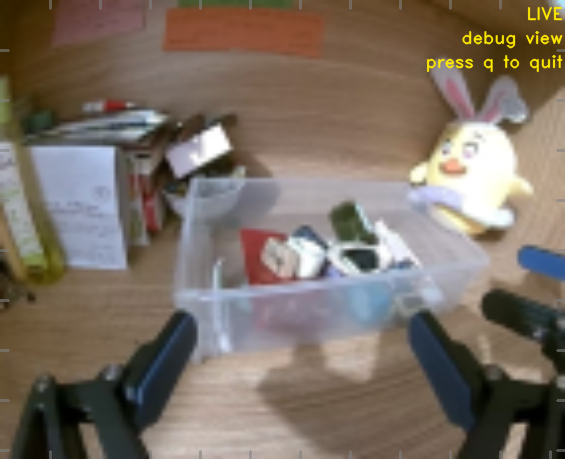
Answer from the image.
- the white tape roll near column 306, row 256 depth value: 23.7 centimeters
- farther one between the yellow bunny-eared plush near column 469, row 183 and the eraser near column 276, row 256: the yellow bunny-eared plush
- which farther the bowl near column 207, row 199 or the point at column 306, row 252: the bowl near column 207, row 199
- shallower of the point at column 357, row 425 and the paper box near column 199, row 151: the point at column 357, row 425
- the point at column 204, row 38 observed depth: 28.9 centimeters
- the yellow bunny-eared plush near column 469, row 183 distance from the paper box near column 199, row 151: 34.9 centimeters
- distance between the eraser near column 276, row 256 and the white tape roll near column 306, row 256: 2.5 centimeters
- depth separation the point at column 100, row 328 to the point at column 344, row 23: 10.2 centimeters
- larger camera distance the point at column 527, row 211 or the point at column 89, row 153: the point at column 527, row 211
